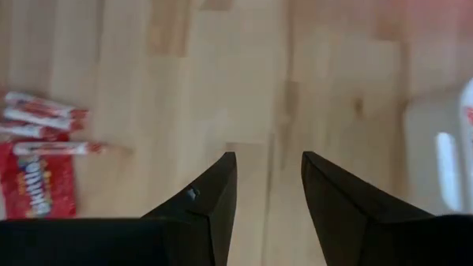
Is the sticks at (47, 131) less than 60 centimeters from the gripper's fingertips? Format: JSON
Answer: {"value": true}
